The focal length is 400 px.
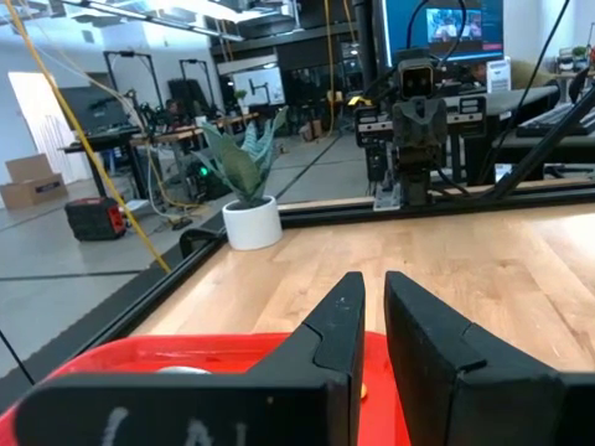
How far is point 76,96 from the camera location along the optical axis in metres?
4.028

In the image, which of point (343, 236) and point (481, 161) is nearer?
point (343, 236)

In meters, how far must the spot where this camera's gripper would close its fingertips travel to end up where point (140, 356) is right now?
0.408

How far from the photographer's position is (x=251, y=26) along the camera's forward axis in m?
5.362

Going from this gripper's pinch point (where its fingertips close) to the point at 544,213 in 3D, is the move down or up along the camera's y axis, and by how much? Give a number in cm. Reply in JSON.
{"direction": "up", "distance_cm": 3.7}

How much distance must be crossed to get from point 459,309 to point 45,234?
5.421 metres

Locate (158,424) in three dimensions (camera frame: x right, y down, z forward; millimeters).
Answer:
(-13, 18, 38)

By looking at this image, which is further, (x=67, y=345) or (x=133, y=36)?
(x=133, y=36)

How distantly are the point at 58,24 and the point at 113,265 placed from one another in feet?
11.991

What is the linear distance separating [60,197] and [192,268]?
20.089 ft

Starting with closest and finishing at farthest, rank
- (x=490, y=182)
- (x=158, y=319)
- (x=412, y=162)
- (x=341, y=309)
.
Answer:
(x=341, y=309)
(x=158, y=319)
(x=412, y=162)
(x=490, y=182)

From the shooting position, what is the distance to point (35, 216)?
561.4 centimetres

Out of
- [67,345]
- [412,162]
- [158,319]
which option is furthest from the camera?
[67,345]

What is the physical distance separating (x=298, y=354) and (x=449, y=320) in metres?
0.031

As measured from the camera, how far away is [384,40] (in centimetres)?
106.7

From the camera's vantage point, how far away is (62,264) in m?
3.758

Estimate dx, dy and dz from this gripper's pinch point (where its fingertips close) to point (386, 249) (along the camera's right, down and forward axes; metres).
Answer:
(0.121, 0.022, 0.521)

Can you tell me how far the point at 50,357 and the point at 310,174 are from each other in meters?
2.962

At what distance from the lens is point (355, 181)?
3.798 metres

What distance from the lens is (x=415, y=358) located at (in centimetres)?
7.5

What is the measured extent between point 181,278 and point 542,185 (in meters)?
0.687

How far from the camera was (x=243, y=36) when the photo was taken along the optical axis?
17.715 ft

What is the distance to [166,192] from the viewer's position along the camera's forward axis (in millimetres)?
4749

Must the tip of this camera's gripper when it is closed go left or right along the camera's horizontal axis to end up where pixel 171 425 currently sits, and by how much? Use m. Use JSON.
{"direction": "left", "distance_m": 0.033}

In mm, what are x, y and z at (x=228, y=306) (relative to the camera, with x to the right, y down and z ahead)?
(-89, 111, 542)

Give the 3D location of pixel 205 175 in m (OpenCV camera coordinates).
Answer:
(-1.055, -0.553, 4.796)

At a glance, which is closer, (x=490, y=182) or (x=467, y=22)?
(x=490, y=182)
